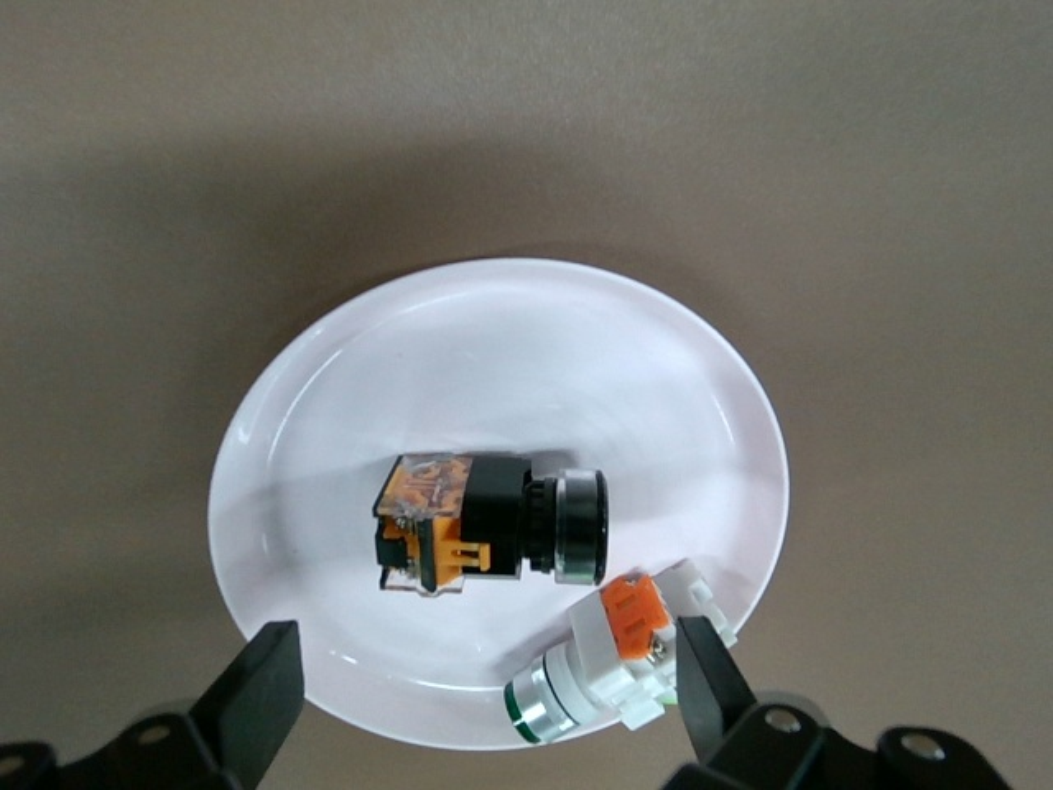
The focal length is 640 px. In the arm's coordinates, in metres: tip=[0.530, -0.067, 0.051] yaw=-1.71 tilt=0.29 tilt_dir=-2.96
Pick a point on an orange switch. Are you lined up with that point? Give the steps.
Orange switch: pixel (492, 524)
Going straight down, the gripper lands at: (484, 572)
Error right in the image ≈ 0.003 m
Error up in the image ≈ 0.016 m
Image right, in the arm's axes = (cos(yaw), sin(yaw)) = (cos(-1.71), sin(-1.71)) = (-0.139, -0.990)
Image up, in the arm's axes = (-sin(yaw), cos(yaw)) = (0.990, -0.139)
Move = error right * image right + error up * image up = 0.003 * (-0.139, -0.990) + 0.016 * (0.990, -0.139) = (0.015, -0.005) m
Goal = tip + move = (0.530, -0.067) + (0.015, -0.005) = (0.545, -0.072) m
Length of the move = sqrt(0.015^2 + (-0.005)^2) = 0.016 m
Lined up (within 0.02 m)? 0.016 < 0.02, so yes
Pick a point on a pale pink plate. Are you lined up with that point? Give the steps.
Pale pink plate: pixel (494, 346)
Going straight down, the gripper lands at: (484, 572)
Error right in the image ≈ 0.006 m
Error up in the image ≈ 0.057 m
Image right, in the arm's axes = (cos(yaw), sin(yaw)) = (cos(-1.71), sin(-1.71)) = (-0.139, -0.990)
Image up, in the arm's axes = (-sin(yaw), cos(yaw)) = (0.990, -0.139)
Move = error right * image right + error up * image up = 0.006 * (-0.139, -0.990) + 0.057 * (0.990, -0.139) = (0.056, -0.014) m
Goal = tip + move = (0.530, -0.067) + (0.056, -0.014) = (0.586, -0.081) m
Length of the move = sqrt(0.056^2 + (-0.014)^2) = 0.058 m
Lined up (within 0.02 m)? 0.058 >= 0.02, so no
